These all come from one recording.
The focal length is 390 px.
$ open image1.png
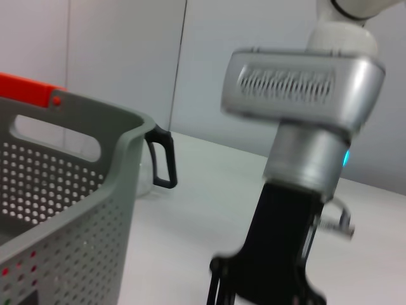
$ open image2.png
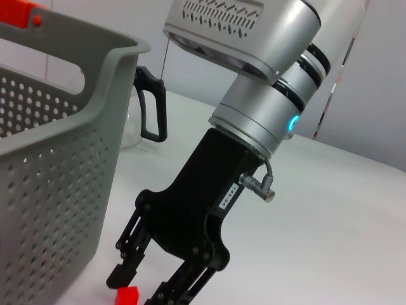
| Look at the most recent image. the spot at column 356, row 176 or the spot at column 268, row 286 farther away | the spot at column 356, row 176 |
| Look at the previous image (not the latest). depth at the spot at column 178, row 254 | 49.1 cm |
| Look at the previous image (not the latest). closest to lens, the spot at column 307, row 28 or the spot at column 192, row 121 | the spot at column 307, row 28 |
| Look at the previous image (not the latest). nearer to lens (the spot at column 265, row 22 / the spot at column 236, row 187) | the spot at column 236, row 187 |
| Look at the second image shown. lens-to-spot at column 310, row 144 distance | 81.6 cm |
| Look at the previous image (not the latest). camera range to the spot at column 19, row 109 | 40.7 cm |
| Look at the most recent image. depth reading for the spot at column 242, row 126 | 26.5 cm |
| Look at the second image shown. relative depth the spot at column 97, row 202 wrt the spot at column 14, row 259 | 8.0 cm |
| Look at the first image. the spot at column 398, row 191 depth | 90.0 cm |
